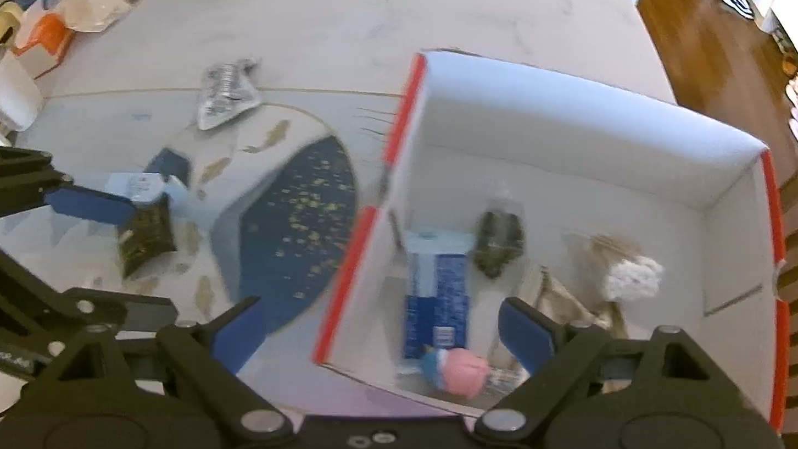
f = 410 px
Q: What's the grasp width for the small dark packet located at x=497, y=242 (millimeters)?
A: 32 mm
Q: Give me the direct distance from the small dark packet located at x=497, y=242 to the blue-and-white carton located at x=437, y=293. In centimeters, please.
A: 5.1 cm
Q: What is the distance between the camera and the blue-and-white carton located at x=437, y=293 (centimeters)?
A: 25.3 cm
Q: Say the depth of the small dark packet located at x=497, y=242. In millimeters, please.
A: 258 mm
